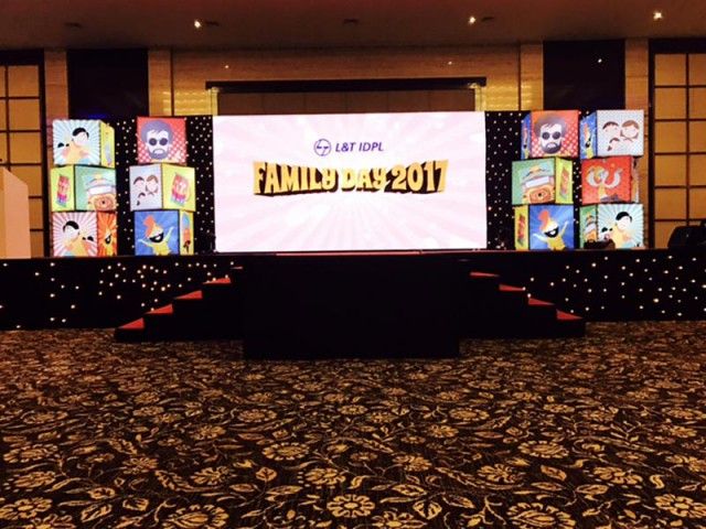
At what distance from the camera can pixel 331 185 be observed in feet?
25.1

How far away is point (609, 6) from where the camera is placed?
259 inches

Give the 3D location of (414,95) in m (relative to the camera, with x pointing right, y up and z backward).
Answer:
(0.87, 2.41, -7.90)

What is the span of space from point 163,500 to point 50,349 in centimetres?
303

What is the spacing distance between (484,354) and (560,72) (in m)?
5.45

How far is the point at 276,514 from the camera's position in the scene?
5.09 feet

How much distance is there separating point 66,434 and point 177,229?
504cm

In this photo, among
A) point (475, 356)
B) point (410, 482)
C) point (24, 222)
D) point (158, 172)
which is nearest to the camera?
point (410, 482)

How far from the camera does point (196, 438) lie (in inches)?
85.8

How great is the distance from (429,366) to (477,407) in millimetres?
877

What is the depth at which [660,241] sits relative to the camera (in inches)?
309

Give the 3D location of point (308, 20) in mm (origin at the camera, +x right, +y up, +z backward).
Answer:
(-552, 3019, -6867)

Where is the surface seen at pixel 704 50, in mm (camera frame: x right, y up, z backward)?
(4900, 2992, -7750)

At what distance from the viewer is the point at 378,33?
731 cm

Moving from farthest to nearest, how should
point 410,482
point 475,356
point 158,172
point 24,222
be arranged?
point 158,172
point 24,222
point 475,356
point 410,482

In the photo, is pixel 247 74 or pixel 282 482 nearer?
pixel 282 482

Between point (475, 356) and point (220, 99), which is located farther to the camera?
point (220, 99)

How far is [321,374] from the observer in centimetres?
325

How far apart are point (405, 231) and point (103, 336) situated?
13.9 ft

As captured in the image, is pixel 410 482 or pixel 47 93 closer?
pixel 410 482

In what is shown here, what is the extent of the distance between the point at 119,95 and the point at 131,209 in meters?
1.76

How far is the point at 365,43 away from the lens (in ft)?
25.2

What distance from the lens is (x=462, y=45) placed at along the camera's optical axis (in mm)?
7797
